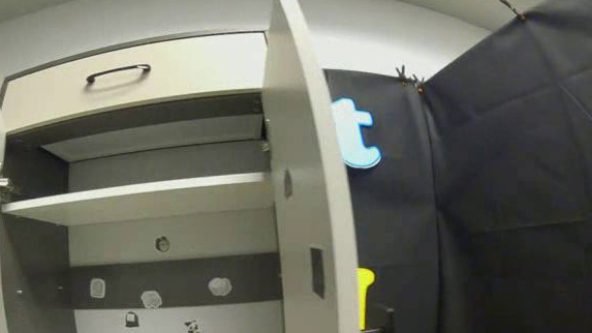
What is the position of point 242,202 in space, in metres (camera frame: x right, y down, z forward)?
(-0.073, 0.055, 0.447)

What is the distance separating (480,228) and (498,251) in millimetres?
81

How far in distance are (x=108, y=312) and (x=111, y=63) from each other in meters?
0.427

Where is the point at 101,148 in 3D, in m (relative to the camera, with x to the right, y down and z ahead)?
(-0.293, -0.046, 0.450)

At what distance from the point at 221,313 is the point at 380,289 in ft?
1.394

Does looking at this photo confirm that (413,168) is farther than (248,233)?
Yes

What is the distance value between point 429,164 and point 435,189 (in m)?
0.077

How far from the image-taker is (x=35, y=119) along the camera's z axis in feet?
0.978

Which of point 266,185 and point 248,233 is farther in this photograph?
point 248,233

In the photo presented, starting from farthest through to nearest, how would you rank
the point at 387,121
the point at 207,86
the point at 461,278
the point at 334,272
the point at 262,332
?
1. the point at 387,121
2. the point at 461,278
3. the point at 262,332
4. the point at 207,86
5. the point at 334,272

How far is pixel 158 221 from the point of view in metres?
0.486

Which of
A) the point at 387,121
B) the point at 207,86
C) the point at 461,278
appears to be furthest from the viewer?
the point at 387,121

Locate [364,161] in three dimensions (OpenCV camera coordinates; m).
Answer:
(0.169, -0.018, 0.814)

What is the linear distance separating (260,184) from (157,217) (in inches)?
9.17

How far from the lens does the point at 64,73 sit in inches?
12.90

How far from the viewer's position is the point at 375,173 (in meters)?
0.820

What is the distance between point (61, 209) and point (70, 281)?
0.648ft

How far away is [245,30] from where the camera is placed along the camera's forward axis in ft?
1.278

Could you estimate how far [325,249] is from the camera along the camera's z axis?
0.140 m

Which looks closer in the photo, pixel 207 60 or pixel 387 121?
pixel 207 60

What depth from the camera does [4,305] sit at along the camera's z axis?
0.231 metres

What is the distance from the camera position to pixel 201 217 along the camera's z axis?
0.501 meters

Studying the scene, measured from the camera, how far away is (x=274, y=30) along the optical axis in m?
0.218
